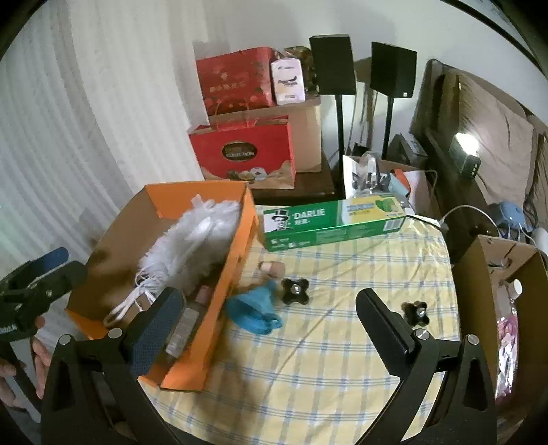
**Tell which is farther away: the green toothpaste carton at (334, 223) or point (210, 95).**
point (210, 95)

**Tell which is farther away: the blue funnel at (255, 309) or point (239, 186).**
point (239, 186)

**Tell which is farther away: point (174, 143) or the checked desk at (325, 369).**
point (174, 143)

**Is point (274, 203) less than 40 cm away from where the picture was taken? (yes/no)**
no

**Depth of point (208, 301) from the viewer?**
about 26.0 cm

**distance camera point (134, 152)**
about 35.6 cm

